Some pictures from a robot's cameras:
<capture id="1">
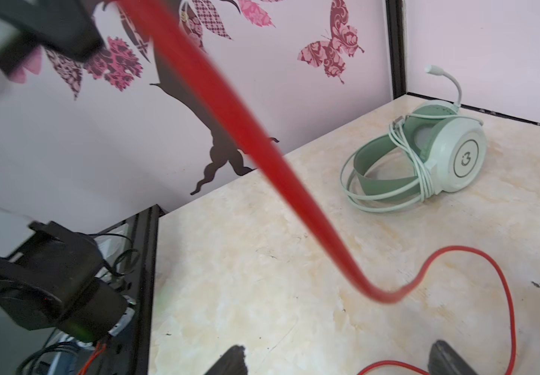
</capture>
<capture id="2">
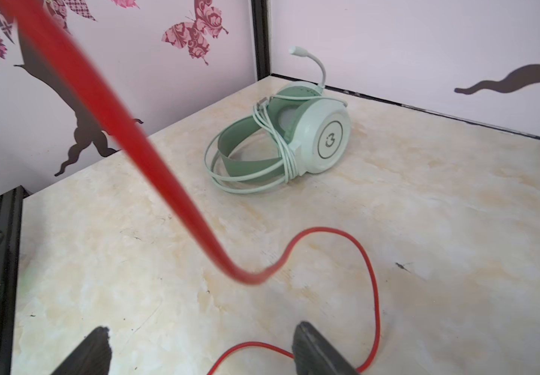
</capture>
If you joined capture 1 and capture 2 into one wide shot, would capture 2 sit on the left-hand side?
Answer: no
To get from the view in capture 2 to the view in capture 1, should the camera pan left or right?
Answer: left
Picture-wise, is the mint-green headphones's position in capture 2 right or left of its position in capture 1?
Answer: left
